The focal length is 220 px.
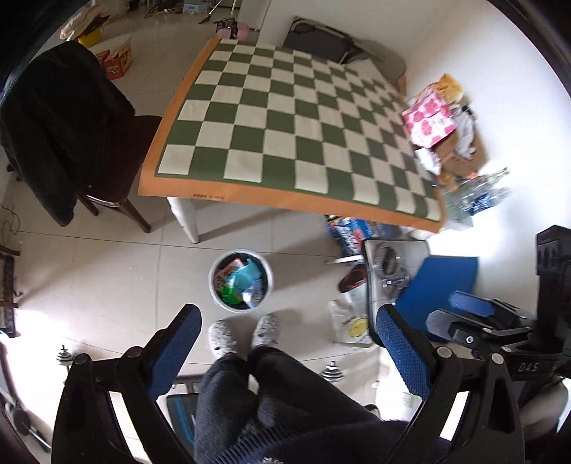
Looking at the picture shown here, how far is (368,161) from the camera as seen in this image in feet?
1.797

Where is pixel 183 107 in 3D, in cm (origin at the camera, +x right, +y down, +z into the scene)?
(-25.5, -33.5, 41.9)

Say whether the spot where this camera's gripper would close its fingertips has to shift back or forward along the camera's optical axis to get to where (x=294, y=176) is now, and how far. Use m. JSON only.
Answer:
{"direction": "forward", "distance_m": 0.328}

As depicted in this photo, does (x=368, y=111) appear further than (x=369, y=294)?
No

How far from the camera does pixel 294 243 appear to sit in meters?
1.226

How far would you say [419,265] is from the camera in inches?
35.80

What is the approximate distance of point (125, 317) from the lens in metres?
0.847

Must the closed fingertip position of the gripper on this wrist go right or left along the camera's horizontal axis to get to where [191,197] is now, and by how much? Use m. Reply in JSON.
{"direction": "left", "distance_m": 0.194}

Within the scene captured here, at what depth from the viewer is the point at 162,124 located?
39.2cm

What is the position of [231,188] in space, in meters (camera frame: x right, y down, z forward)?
(-0.113, -0.110, 0.419)

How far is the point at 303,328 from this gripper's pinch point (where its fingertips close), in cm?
108.4

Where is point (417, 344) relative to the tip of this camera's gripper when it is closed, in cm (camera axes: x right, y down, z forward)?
(5.8, 1.0, -5.4)

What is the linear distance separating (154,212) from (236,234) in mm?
479

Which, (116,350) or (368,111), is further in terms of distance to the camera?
(116,350)

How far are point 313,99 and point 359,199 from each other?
1.145ft

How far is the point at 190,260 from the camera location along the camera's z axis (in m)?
1.030

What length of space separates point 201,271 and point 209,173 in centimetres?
74.7

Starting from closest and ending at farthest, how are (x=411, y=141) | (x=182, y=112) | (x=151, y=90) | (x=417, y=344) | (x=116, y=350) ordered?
(x=417, y=344)
(x=182, y=112)
(x=411, y=141)
(x=116, y=350)
(x=151, y=90)

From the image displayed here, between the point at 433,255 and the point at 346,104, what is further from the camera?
the point at 433,255

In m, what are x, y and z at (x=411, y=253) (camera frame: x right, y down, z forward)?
(0.583, 0.044, 0.911)

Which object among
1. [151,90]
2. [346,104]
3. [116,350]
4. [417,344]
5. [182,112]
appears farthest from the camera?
[151,90]

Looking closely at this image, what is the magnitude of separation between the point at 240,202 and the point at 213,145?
0.145 meters

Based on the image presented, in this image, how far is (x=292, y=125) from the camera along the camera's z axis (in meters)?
0.497

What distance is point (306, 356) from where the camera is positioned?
108.8cm

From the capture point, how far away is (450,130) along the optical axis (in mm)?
527

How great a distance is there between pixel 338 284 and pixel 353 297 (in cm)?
12.2

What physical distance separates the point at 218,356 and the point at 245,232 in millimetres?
655
